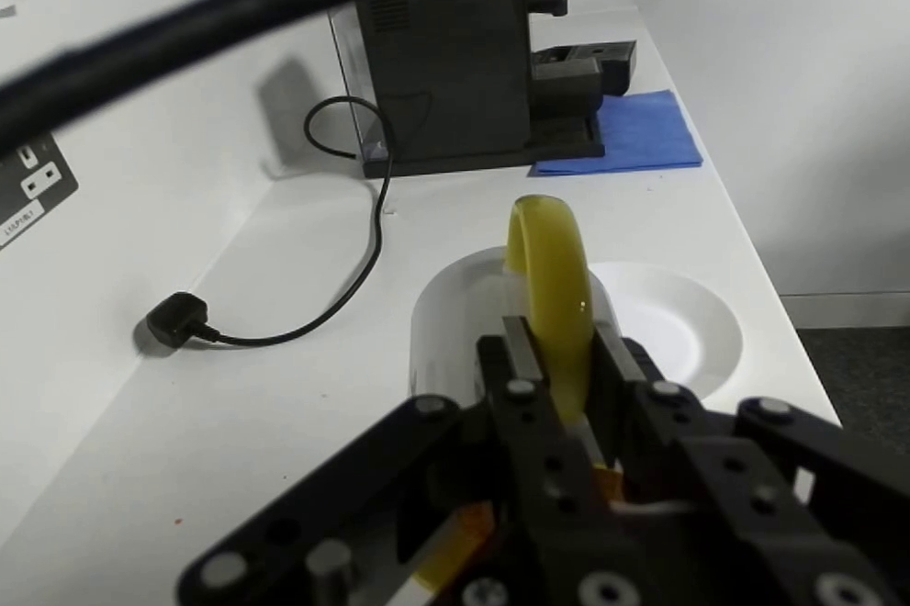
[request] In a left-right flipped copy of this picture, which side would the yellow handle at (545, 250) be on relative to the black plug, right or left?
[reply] left
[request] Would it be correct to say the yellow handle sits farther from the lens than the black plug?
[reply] no
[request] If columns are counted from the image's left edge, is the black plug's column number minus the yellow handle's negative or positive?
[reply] negative
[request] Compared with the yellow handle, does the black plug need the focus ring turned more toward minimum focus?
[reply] no
